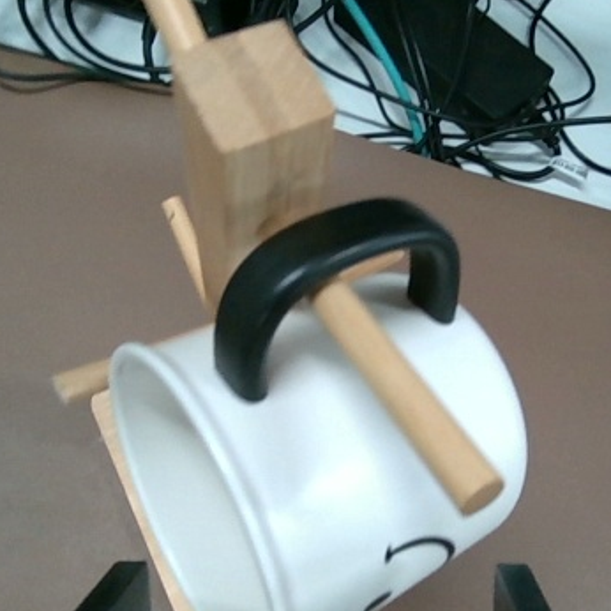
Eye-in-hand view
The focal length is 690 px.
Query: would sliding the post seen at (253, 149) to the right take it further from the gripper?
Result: No
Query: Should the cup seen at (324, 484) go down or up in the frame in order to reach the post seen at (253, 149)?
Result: Up
